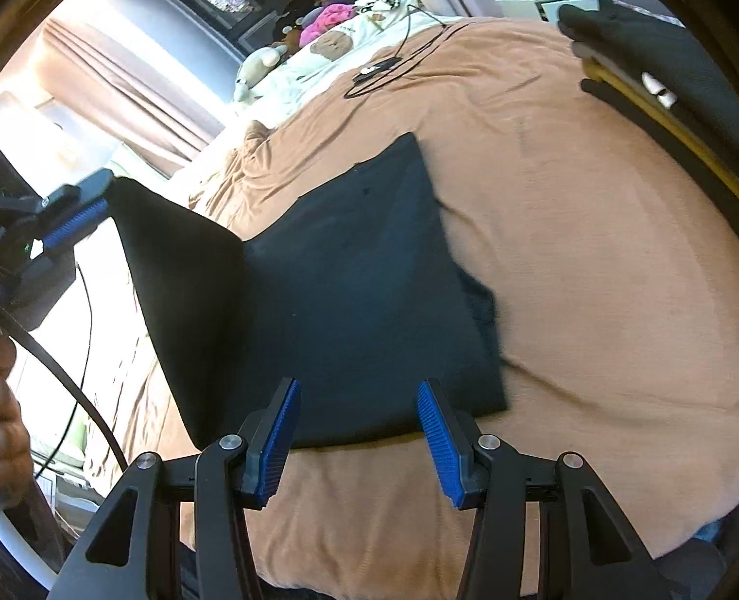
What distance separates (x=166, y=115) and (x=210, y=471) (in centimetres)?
187.8

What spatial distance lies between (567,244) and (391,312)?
0.356ft

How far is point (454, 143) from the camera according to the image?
0.244 metres

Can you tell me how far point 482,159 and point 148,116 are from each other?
180.0 centimetres

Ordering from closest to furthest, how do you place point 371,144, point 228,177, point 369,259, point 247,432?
point 247,432 → point 369,259 → point 371,144 → point 228,177

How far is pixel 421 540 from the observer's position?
0.351 ft

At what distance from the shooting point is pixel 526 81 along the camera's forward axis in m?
0.241

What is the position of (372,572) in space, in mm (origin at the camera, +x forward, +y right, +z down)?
(106, 3, 131)

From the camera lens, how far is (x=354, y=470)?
147mm

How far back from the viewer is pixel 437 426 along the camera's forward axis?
0.086 m

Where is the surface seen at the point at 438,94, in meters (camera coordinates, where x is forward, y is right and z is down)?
(0.319, 0.088, -0.259)

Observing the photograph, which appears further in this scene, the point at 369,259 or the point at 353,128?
the point at 353,128

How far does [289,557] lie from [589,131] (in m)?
0.356

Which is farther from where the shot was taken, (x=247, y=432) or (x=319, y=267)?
(x=319, y=267)

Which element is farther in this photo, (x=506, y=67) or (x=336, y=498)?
(x=506, y=67)

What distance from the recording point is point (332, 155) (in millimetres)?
388

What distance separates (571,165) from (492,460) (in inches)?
7.70

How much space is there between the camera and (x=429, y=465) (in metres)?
0.128

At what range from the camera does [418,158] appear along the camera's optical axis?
0.830 ft

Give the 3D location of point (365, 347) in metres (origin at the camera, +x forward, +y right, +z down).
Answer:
(0.177, -0.002, 0.027)

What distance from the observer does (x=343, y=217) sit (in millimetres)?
263

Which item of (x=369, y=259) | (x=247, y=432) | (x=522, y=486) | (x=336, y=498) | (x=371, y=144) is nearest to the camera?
(x=522, y=486)

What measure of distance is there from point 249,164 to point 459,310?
0.635 metres
